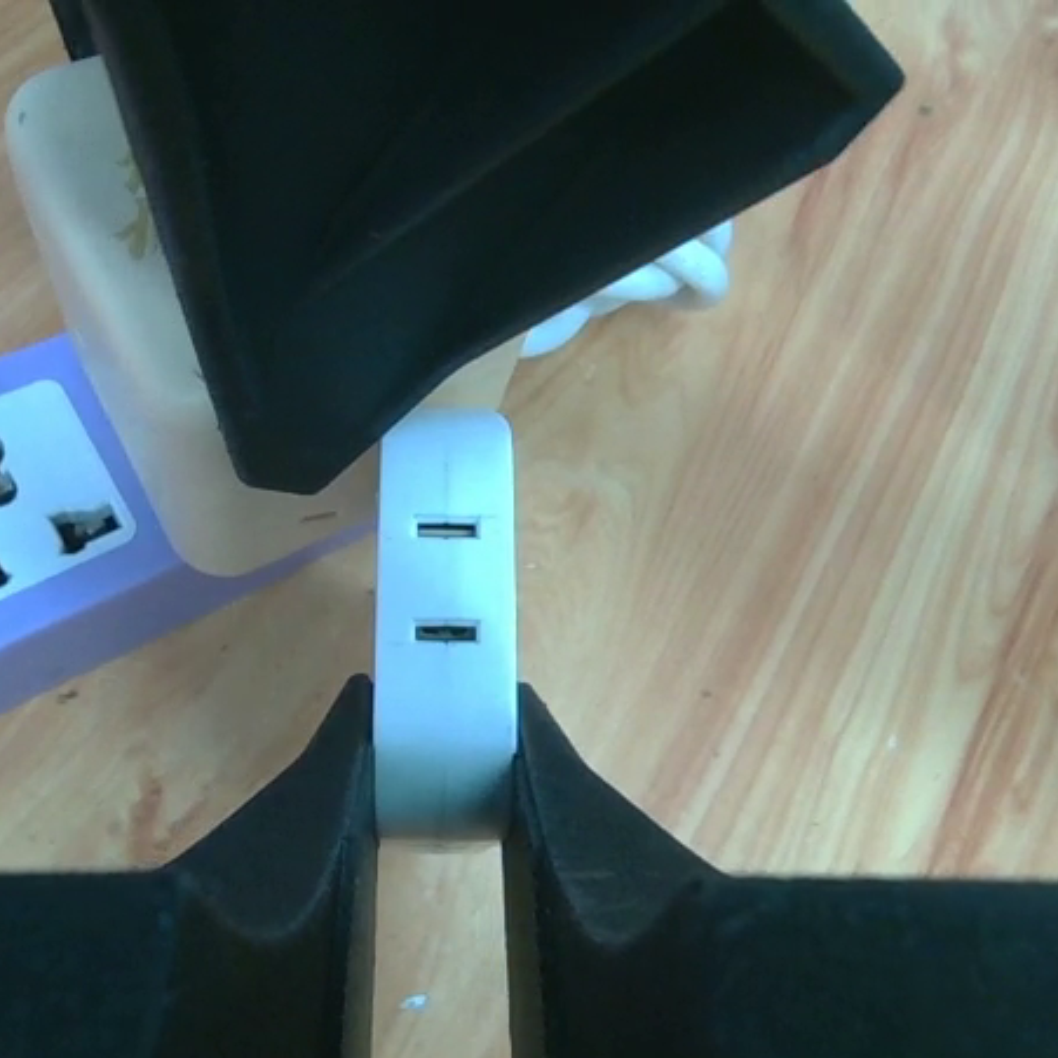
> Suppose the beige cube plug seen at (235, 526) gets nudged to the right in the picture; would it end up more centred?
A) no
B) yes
B
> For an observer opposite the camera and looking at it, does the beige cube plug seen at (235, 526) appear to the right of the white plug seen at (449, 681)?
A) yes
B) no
A
